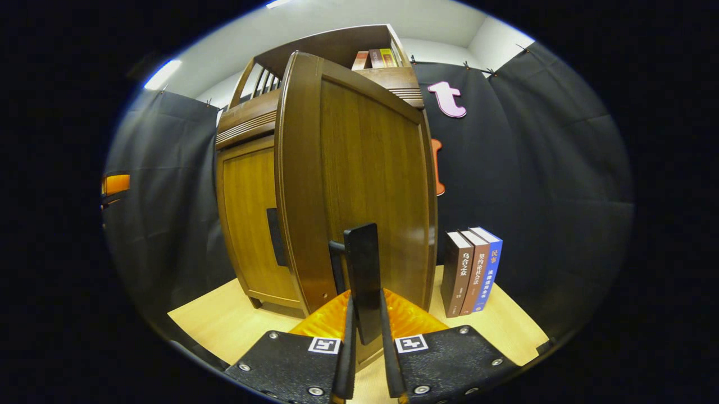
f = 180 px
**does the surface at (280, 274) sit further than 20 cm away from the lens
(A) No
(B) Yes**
B

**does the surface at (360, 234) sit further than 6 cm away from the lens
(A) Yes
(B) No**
A

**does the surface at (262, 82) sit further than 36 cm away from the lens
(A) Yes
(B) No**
A

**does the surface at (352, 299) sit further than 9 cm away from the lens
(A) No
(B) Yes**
B

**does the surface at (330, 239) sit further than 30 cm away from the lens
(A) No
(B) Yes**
A

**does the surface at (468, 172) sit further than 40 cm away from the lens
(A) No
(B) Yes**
B

